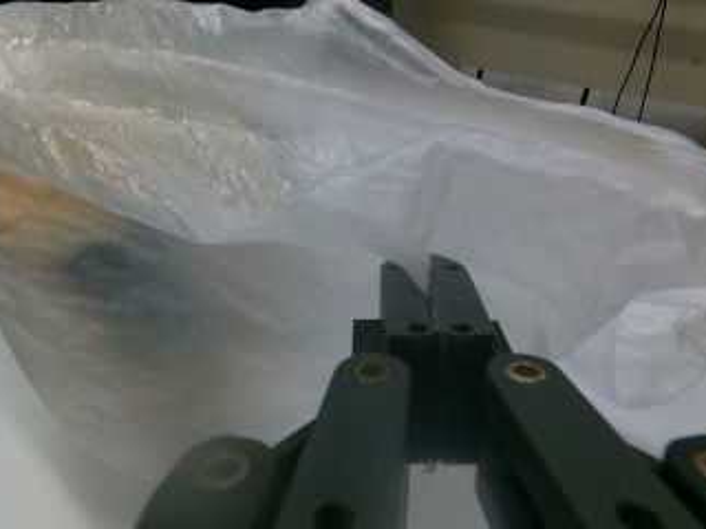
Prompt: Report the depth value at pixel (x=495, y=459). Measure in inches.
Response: 2.8 in

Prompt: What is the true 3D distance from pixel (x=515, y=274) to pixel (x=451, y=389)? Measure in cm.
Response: 9.3 cm

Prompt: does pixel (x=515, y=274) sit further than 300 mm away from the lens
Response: no

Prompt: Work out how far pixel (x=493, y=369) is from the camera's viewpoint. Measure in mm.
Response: 71 mm

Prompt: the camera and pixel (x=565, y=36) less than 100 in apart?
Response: yes

